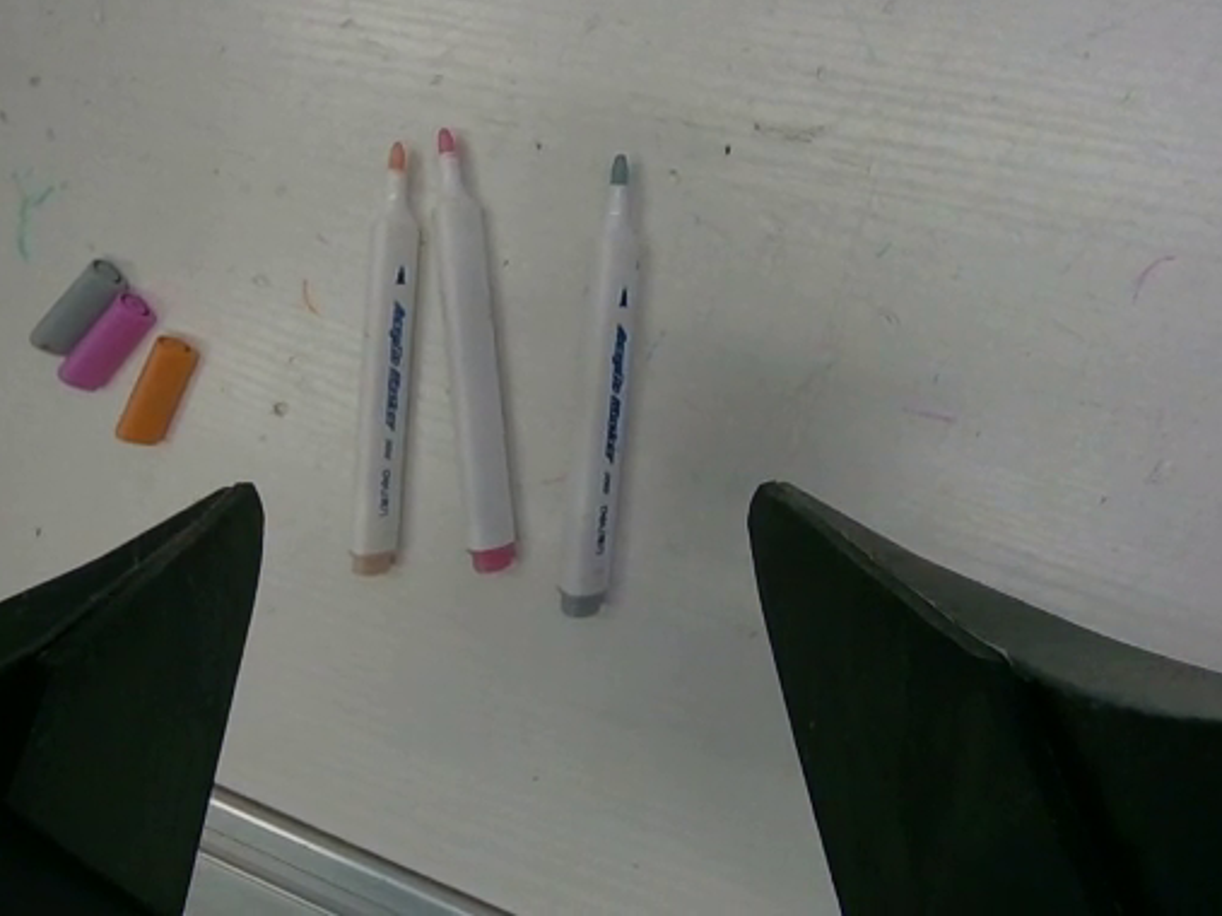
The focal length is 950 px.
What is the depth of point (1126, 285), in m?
0.202
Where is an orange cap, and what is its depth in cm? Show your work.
Position in the image: (169, 362)
Opposite edges: (135, 443), (182, 337)
Span in the image = sqrt((182 - 135)^2 + (443 - 337)^2) = 116 px
True span ≈ 3.3 cm
Depth = focal length * true span / span in the image = 950 * 3.3 / 116 = 27.0 cm
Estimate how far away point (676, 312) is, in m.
0.229
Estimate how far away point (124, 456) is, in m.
0.278
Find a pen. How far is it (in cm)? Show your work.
Position in the image: (615, 300)
Opposite edges: (581, 614), (629, 186)
Span in the image = sqrt((629 - 581)^2 + (614 - 186)^2) = 431 px
True span ≈ 10.6 cm
Depth = focal length * true span / span in the image = 950 * 10.6 / 431 = 23.4 cm
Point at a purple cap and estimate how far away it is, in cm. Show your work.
Position in the image: (126, 324)
Opposite edges: (72, 386), (144, 301)
Span in the image = sqrt((144 - 72)^2 + (386 - 301)^2) = 111 px
True span ≈ 3.3 cm
Depth = focal length * true span / span in the image = 950 * 3.3 / 111 = 28.2 cm
